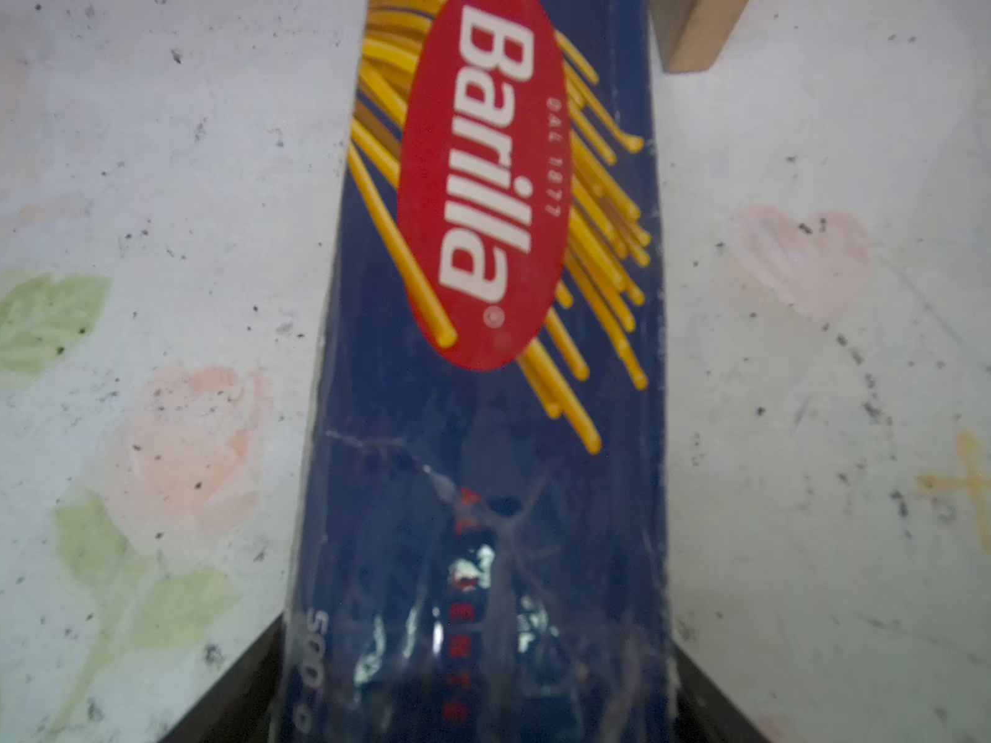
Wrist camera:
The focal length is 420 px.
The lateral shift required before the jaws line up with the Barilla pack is 0.3 centimetres to the right.
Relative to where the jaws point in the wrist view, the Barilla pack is 3.5 centimetres up.
